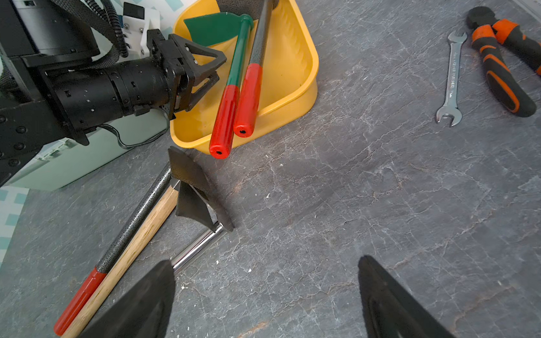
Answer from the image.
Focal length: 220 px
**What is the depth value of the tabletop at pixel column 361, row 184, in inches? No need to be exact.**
roughly 11 inches

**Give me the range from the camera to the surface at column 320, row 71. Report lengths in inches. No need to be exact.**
roughly 14 inches

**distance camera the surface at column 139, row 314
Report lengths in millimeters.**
roughly 74 millimeters

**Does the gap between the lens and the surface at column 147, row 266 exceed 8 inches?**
yes

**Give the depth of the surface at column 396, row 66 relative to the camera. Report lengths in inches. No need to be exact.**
roughly 12 inches

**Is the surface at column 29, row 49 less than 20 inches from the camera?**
yes

